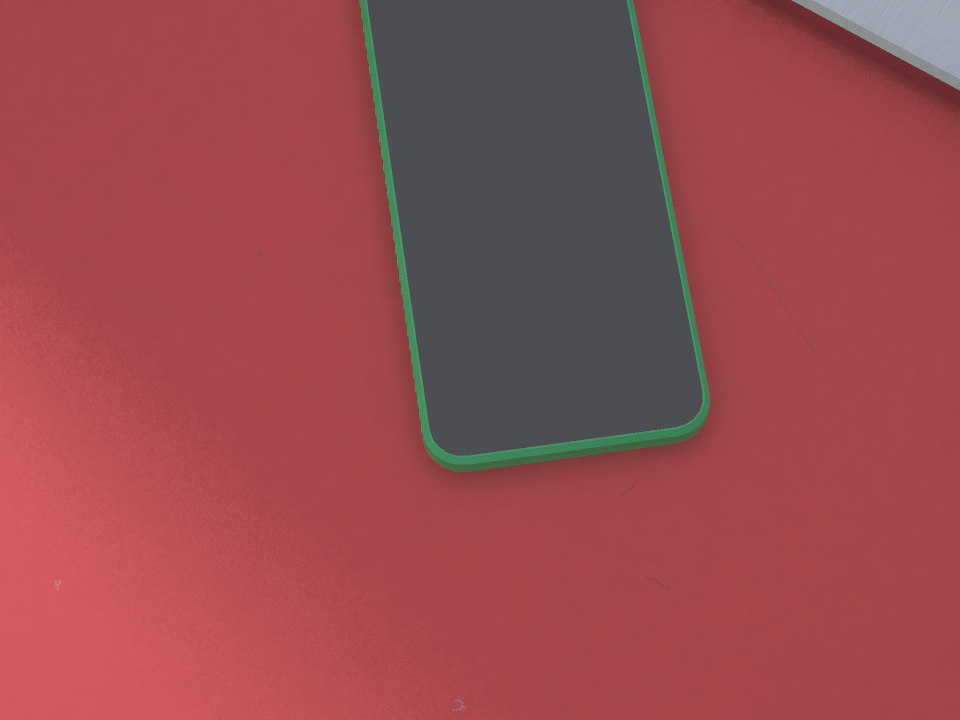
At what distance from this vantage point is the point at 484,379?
69.2cm

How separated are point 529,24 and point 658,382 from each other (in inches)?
4.53

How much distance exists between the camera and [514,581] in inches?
26.68

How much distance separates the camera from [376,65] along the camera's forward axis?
731 mm

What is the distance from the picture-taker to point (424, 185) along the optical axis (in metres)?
0.72

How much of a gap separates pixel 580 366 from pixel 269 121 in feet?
0.39

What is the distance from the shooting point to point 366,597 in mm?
676

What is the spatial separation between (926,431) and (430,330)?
0.443 ft

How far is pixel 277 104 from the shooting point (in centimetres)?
73.6

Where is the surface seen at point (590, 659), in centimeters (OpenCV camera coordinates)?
(2.8, 7.7, 66.9)

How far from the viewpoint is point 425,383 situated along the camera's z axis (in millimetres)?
692

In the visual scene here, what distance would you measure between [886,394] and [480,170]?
126 millimetres

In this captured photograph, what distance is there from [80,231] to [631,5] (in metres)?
0.17

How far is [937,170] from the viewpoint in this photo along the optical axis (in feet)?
2.38

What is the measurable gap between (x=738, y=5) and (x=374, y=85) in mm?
108

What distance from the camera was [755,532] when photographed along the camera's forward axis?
683mm

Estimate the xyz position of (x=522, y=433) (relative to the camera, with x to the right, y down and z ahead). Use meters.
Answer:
(0.011, 0.019, 0.686)

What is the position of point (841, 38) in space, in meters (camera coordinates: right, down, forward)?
(0.102, -0.091, 0.735)
